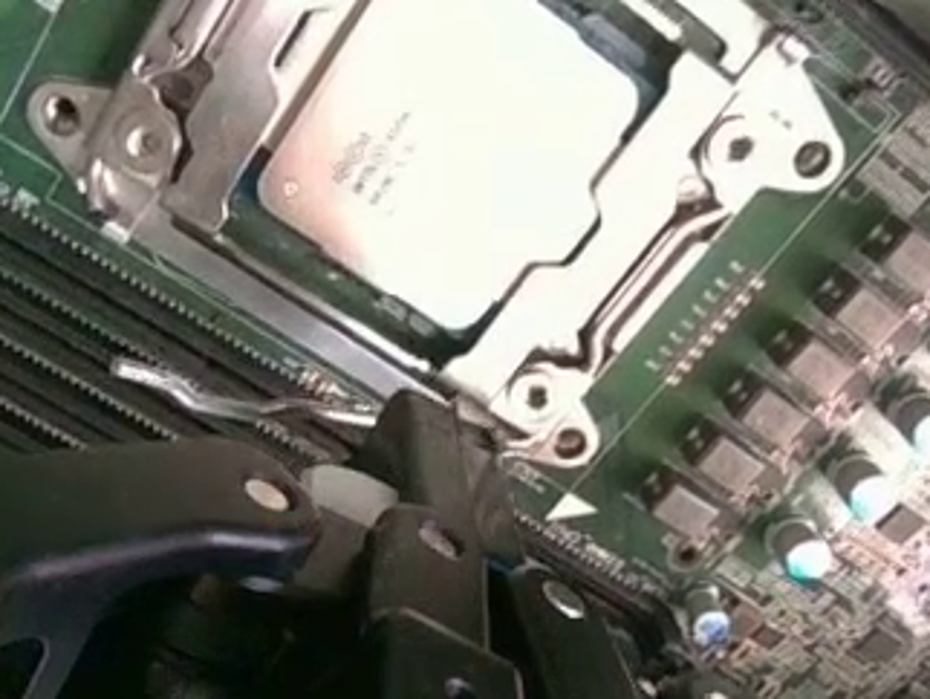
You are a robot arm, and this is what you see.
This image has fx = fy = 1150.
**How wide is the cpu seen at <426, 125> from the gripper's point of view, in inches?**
Maybe 1.7 inches.

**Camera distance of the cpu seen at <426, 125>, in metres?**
Close to 0.159 metres.

